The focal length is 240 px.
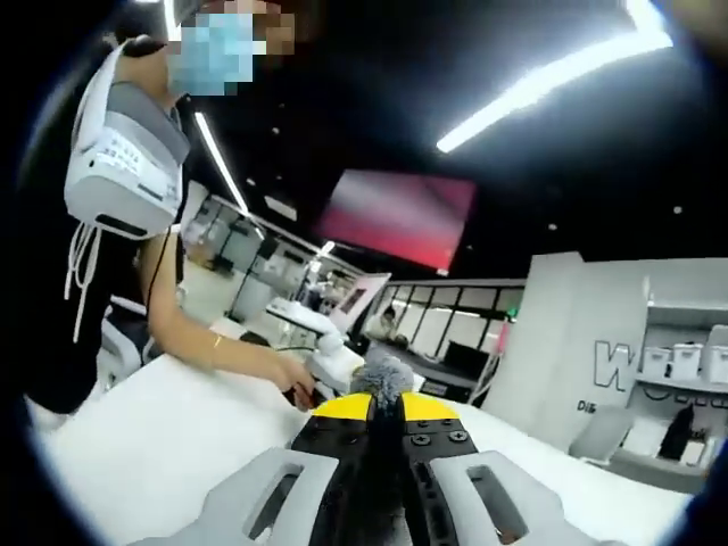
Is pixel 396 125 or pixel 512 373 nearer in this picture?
pixel 396 125

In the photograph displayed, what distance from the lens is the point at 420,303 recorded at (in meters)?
5.848

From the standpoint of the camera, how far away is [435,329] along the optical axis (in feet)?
16.291

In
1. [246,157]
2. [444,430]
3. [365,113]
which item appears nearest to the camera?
[444,430]

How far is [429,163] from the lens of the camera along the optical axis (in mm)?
2318

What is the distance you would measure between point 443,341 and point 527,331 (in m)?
2.323

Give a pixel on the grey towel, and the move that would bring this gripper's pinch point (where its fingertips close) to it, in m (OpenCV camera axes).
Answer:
(385,375), offset (-0.008, -0.010, -0.014)

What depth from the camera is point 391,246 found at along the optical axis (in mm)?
800

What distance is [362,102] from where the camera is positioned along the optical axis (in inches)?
70.67

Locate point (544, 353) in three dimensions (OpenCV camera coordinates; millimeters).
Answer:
(1764, 731, 2051)

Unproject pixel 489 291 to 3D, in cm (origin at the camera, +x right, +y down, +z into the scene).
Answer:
(204.8, 13.2, 411.8)

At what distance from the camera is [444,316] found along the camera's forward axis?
4899 millimetres

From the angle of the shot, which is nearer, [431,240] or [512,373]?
[431,240]

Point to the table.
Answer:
(148, 445)

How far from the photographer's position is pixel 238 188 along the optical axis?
4.575m

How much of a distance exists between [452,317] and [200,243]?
5.951 meters

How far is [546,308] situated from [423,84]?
101.82 inches

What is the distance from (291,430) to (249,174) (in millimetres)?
4820

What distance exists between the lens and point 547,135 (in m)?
1.302
